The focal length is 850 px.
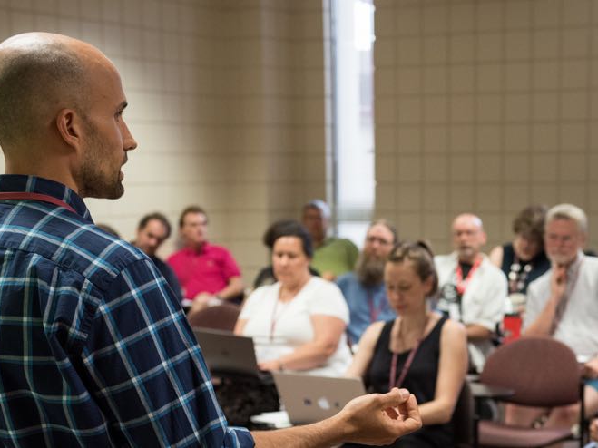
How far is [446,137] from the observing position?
733 centimetres

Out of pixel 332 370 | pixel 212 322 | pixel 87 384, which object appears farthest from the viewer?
pixel 212 322

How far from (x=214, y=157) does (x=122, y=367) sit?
6.76m

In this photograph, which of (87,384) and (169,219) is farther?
(169,219)

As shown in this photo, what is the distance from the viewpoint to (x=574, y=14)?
21.9ft

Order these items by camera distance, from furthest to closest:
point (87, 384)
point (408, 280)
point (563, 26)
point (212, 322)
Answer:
point (563, 26)
point (212, 322)
point (408, 280)
point (87, 384)

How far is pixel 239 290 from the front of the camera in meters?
6.79

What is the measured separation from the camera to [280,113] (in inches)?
312

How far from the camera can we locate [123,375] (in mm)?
1038

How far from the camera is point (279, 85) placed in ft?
25.8

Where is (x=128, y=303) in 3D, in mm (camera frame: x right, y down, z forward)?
(-204, 95, 1046)

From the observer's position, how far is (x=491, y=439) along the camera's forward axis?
3716 mm

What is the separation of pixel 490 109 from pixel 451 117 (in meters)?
0.35

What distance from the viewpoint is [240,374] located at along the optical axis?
4.01m

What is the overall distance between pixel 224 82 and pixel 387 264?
14.9ft

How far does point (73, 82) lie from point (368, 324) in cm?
424

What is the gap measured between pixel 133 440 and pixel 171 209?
634 cm

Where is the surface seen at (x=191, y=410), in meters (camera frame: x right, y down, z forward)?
(-0.13, 0.24, 1.09)

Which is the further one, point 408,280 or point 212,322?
point 212,322

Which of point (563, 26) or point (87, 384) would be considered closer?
point (87, 384)

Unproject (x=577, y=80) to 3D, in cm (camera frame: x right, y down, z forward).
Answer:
(225, -116, 673)

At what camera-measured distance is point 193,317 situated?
199 inches

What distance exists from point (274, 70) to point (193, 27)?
805 mm
